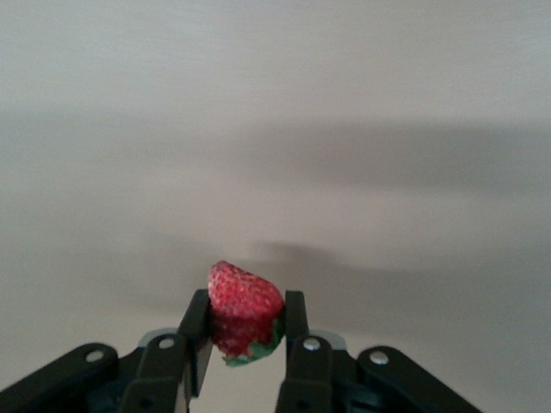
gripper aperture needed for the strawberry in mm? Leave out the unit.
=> 26
